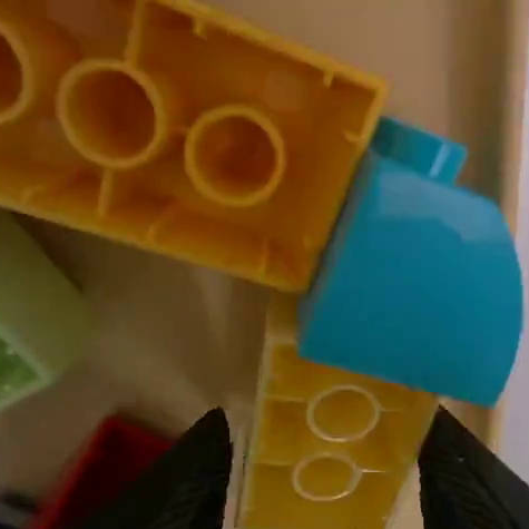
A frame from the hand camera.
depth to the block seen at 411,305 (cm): 6
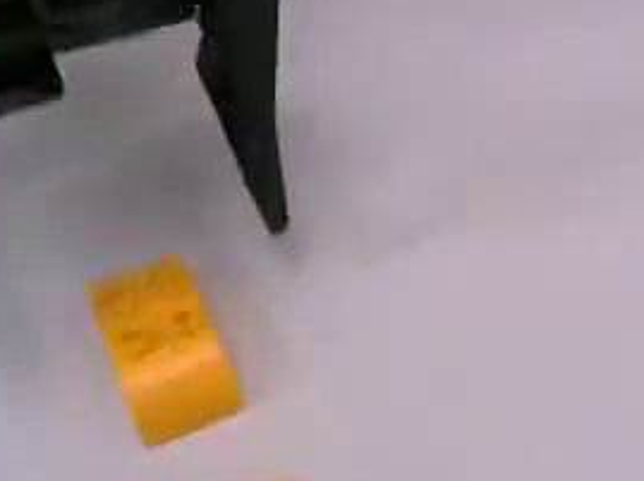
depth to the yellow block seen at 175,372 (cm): 28
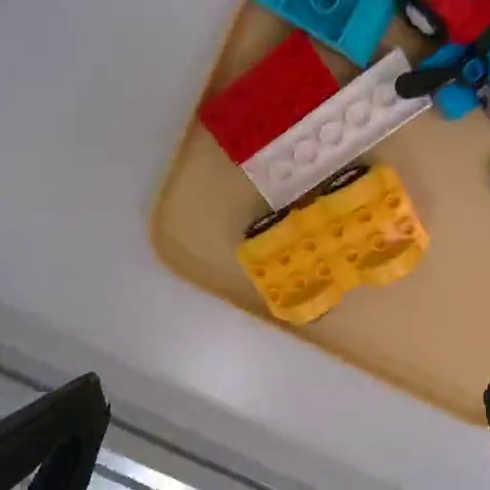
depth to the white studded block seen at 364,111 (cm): 20
